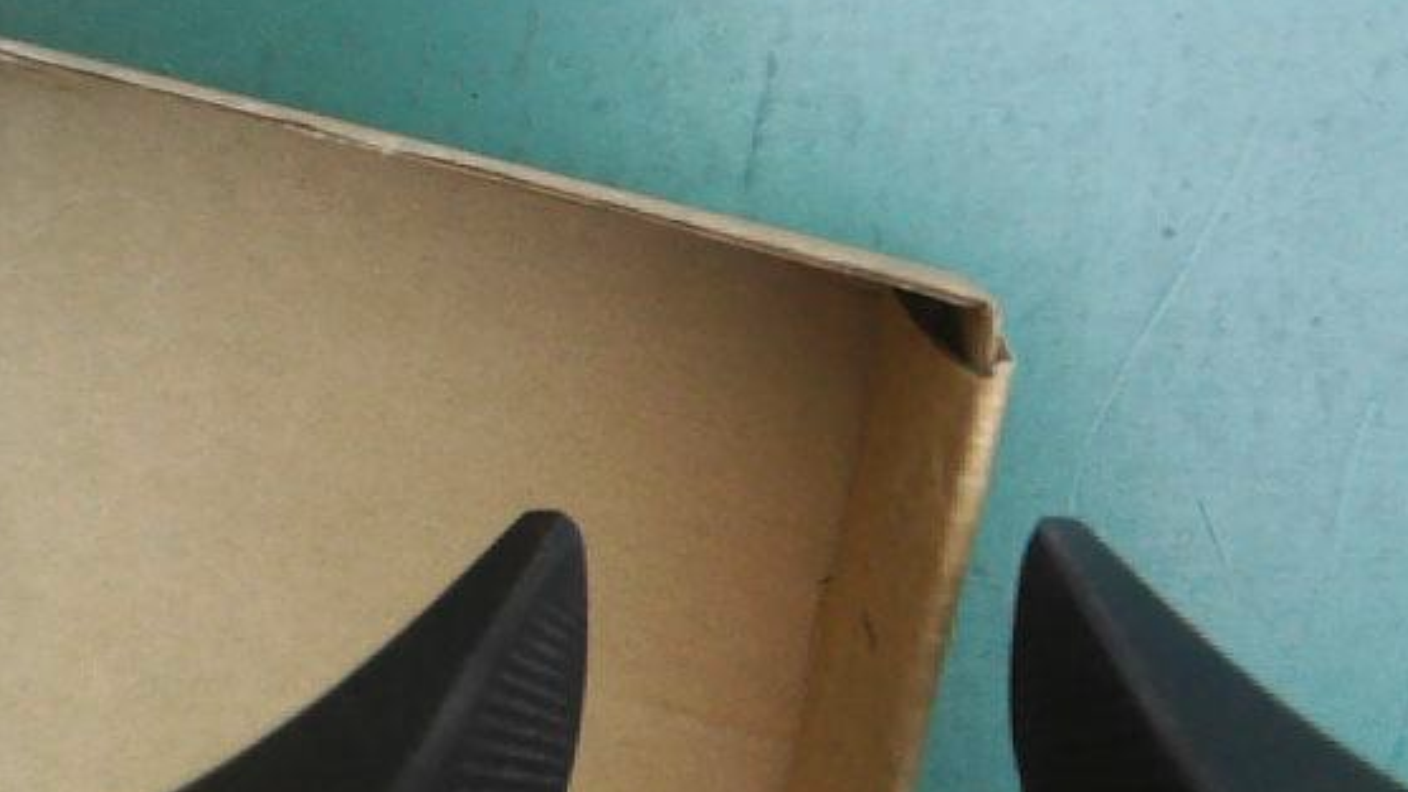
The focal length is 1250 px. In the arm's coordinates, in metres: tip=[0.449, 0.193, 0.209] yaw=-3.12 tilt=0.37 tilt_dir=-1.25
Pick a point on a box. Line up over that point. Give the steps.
Box: at (295, 347)
Going straight down, the gripper lands at: (855, 455)
Error right in the image ≈ -0.108 m
Error up in the image ≈ 0.015 m
Image right, in the arm's axes = (cos(yaw), sin(yaw)) = (cos(-3.12), sin(-3.12)) = (-1.000, -0.022)
Image up, in the arm's axes = (-sin(yaw), cos(yaw)) = (0.022, -1.000)
Move = error right × image right + error up × image up = -0.108 × (-1.000, -0.022) + 0.015 × (0.022, -1.000) = (0.108, -0.013) m
Target = tip + move = (0.449, 0.193) + (0.108, -0.013) = (0.557, 0.180) m
Length of the move = √(0.108² + (-0.013)²) = 0.109 m
Lined up to begin with (within 0.02 m)? 0.109 ≥ 0.02, so no
